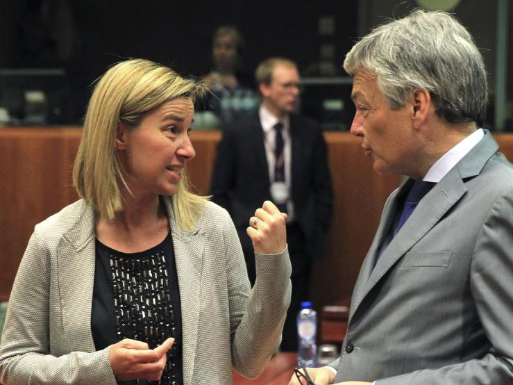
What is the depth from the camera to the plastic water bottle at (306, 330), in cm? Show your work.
Opposite edges: (306, 301), (306, 367)
Physical size parallel to the image plane ≈ 26.0 cm
Apparent size = 367 − 301 = 66 px
Focal length ≈ 920 px
Distance = focal length × physical size / apparent size = 920 × 26.0 / 66 = 362.4 cm
